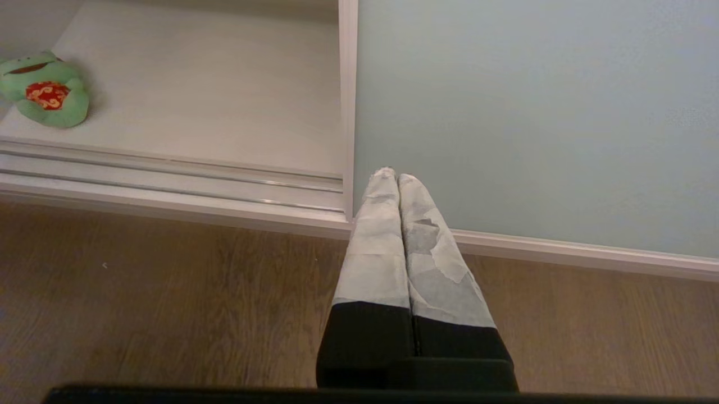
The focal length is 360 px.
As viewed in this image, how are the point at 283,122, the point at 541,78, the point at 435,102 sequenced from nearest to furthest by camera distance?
1. the point at 541,78
2. the point at 435,102
3. the point at 283,122

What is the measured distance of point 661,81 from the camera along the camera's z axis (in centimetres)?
34.8

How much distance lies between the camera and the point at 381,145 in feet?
1.502

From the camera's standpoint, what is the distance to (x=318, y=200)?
0.710 meters

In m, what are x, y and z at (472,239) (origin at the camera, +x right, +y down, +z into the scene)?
(0.209, 0.069, 0.687)

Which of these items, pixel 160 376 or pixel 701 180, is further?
pixel 160 376

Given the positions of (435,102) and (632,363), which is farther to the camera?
(632,363)

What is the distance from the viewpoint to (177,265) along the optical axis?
2.332ft

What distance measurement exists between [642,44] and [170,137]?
2.534ft

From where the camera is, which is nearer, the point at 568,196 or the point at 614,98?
the point at 614,98

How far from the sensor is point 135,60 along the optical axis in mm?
822

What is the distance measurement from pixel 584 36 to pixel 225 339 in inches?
27.01

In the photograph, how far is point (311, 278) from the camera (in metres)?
0.714

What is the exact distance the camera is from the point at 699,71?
13.24 inches

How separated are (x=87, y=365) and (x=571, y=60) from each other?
2.777 feet

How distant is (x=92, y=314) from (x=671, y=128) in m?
0.932

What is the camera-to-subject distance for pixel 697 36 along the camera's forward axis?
306 millimetres

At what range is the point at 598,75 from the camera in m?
0.343

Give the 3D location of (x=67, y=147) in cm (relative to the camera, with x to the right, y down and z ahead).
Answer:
(-59.8, -11.2, 72.9)

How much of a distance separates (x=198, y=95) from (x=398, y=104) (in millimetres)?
578

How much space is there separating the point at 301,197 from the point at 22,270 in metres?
0.555

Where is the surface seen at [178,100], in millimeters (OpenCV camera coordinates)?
(-398, -222, 781)

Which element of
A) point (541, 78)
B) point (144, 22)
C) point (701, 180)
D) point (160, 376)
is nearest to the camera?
point (541, 78)
